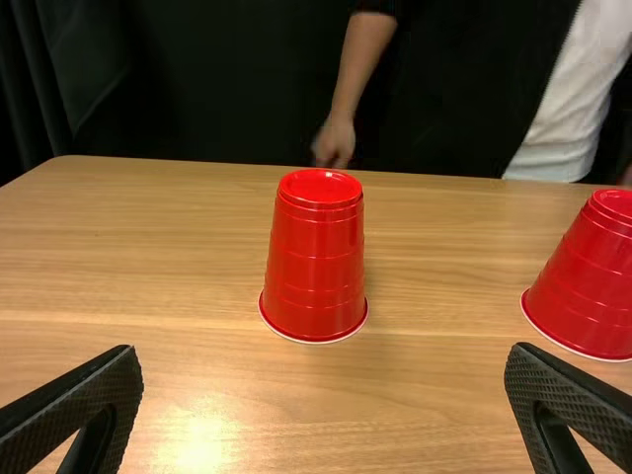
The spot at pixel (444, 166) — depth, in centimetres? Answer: 66.8 cm, roughly.
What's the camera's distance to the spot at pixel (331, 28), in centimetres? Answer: The depth is 62.1 cm.
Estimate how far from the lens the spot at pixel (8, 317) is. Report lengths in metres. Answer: It's 0.301 m away.
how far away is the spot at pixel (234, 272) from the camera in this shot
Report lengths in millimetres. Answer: About 370 mm.
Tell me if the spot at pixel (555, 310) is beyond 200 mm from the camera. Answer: yes
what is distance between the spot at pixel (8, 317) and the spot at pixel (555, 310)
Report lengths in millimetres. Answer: Straight line: 439 mm.
